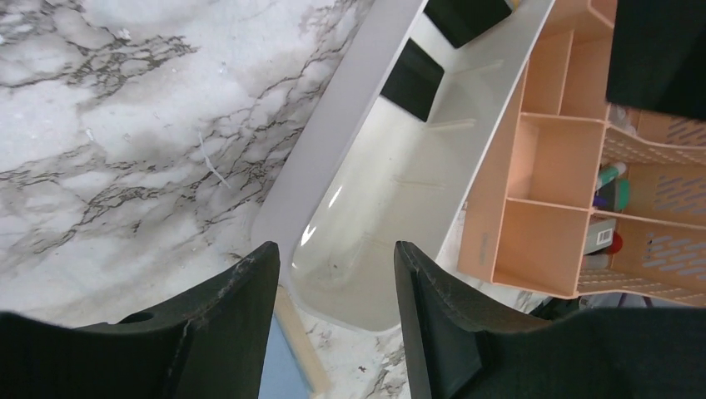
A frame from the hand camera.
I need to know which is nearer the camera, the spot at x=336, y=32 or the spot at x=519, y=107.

the spot at x=336, y=32

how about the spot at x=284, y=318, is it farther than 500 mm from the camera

nope

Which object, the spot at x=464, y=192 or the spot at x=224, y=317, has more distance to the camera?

the spot at x=464, y=192

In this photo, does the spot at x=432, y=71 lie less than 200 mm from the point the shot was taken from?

nope

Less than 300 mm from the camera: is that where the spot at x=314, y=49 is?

yep

